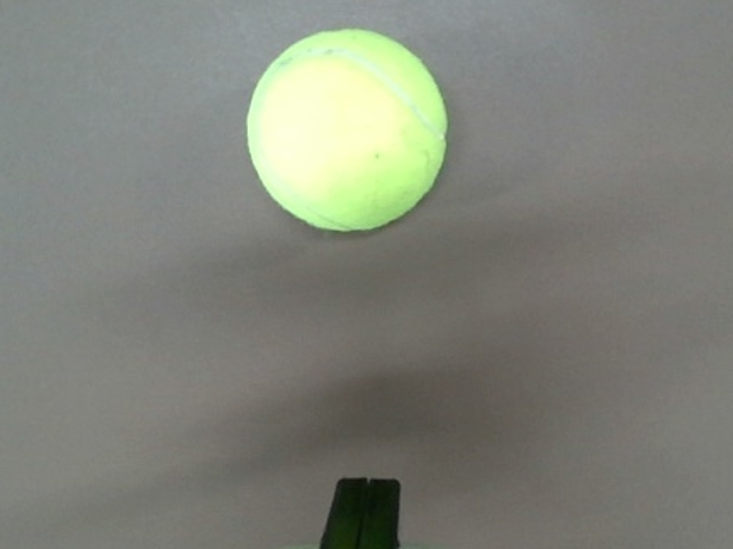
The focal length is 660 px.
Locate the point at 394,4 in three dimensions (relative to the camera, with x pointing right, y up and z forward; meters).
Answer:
(0.010, 0.099, 0.239)

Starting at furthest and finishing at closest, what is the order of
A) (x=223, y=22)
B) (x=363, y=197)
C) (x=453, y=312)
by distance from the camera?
(x=453, y=312), (x=223, y=22), (x=363, y=197)

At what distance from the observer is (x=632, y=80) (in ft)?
0.797

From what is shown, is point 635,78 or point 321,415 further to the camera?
point 321,415

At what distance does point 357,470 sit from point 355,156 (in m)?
0.147

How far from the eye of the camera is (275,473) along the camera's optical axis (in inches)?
11.20

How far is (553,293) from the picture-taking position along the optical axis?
26.3 cm

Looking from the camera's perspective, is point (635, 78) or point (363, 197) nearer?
point (363, 197)

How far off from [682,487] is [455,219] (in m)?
0.159

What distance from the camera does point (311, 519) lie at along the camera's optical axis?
0.289m

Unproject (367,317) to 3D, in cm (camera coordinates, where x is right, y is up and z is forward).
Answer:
(0.1, -1.7, 26.7)

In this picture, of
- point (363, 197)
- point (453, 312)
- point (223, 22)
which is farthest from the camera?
point (453, 312)

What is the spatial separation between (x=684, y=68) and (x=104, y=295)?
9.54 inches

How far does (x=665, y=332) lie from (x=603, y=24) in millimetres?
126

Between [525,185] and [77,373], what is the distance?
19.6 cm

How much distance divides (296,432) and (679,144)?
0.194 metres

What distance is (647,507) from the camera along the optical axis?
0.937ft

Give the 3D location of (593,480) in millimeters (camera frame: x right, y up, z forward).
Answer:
(100, -90, 283)

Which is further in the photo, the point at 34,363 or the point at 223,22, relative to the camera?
the point at 34,363

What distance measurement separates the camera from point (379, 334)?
26.9 centimetres

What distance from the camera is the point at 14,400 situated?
0.278 metres

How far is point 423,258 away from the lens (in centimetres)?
26.1

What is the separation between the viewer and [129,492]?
0.944 feet
